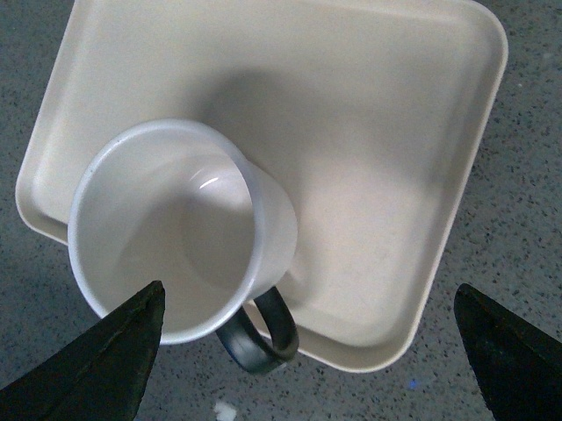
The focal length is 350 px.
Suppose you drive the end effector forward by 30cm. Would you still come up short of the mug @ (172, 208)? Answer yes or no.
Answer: no
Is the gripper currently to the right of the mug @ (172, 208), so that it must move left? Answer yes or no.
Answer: yes
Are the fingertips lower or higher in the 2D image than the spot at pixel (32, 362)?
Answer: higher
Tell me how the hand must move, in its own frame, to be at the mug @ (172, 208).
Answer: left: 7.6cm, down: 3.6cm and forward: 11.5cm
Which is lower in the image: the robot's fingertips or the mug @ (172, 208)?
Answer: the robot's fingertips
